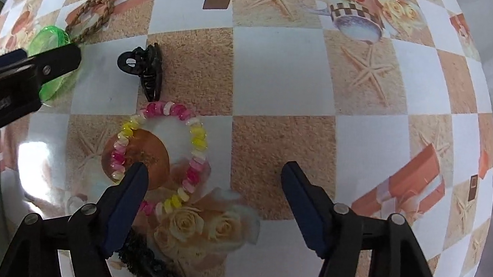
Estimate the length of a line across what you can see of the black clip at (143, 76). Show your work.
Real span ≈ 3.7 cm
Edge pixels: (136, 47), (150, 102)
Span in the image = √((150 - 136)² + (102 - 47)²) = 57 px
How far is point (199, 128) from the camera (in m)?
0.128
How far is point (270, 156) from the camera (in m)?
0.124
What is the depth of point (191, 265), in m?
0.114
